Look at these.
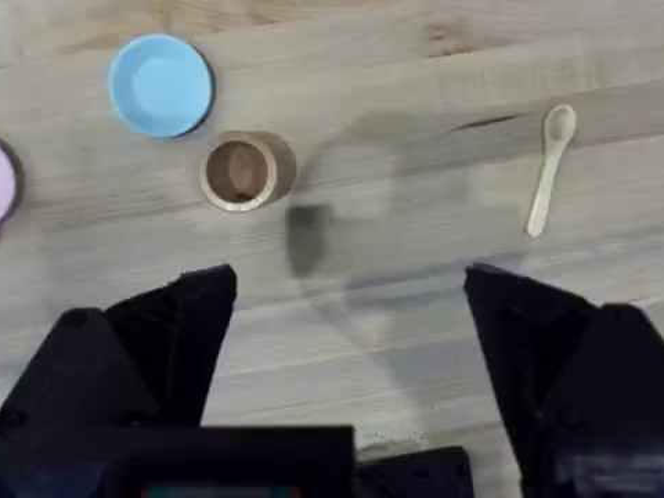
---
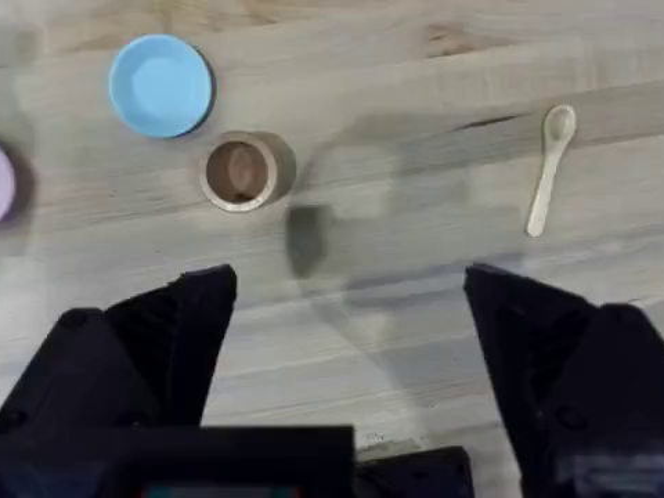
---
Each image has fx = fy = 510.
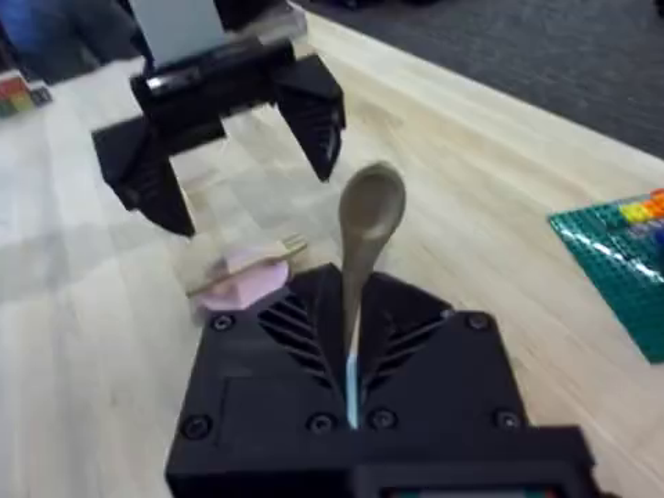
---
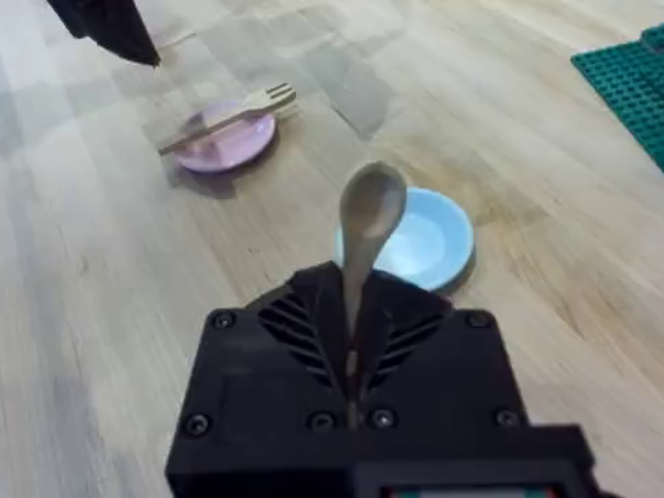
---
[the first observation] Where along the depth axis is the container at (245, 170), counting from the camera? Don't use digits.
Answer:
Fifteen inches
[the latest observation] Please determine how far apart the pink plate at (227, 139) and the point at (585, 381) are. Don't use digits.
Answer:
Eleven inches
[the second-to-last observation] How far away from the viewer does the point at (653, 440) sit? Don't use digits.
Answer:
Eleven inches
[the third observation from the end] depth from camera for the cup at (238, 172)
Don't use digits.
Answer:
Fifteen inches
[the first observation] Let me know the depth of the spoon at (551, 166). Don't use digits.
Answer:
Sixteen inches
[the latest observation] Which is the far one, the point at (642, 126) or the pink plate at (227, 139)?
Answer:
The pink plate at (227, 139)
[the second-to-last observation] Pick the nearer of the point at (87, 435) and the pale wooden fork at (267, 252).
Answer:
The point at (87, 435)
